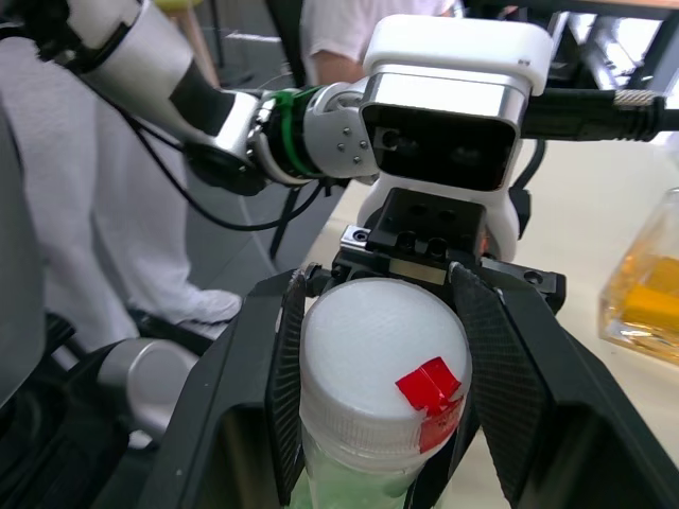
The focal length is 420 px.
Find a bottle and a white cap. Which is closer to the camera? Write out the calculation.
Bottle: at (640, 296), depth ≈ 29.3 cm
White cap: at (371, 331), depth ≈ 9.0 cm
Depths: 9.0 < 29.3
Closer to the camera: white cap
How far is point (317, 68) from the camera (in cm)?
88.7
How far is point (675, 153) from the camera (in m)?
0.537
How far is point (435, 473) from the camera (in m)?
0.107
